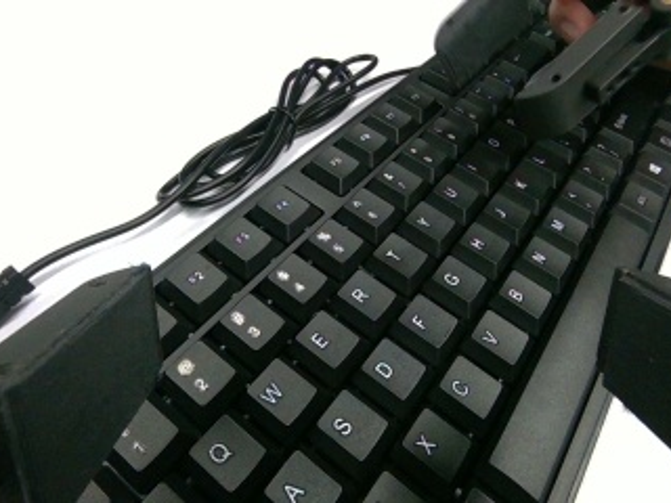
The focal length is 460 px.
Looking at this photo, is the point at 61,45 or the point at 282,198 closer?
the point at 282,198

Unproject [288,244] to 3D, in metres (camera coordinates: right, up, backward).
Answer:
(-0.015, 0.002, -0.148)

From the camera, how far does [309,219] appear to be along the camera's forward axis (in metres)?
0.152

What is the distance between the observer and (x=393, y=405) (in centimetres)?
11.8

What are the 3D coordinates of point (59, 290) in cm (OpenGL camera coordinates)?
(-9.1, -1.3, -14.9)

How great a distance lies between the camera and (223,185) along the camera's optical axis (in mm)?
181

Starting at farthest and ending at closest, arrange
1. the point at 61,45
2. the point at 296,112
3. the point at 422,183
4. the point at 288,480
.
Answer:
the point at 61,45 → the point at 296,112 → the point at 422,183 → the point at 288,480

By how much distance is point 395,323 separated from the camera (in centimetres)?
13.1

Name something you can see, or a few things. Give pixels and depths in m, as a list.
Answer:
- key rows (397, 260): 0.143 m

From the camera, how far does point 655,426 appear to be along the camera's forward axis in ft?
0.237

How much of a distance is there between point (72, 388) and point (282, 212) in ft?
0.303

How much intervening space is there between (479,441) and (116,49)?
0.818 feet

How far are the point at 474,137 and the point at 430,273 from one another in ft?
0.248

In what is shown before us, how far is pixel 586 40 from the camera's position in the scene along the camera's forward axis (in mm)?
135

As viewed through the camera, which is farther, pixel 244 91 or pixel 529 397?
pixel 244 91

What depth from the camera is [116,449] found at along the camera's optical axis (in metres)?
0.103

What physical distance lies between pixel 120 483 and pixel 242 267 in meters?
0.063

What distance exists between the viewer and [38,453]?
59 mm
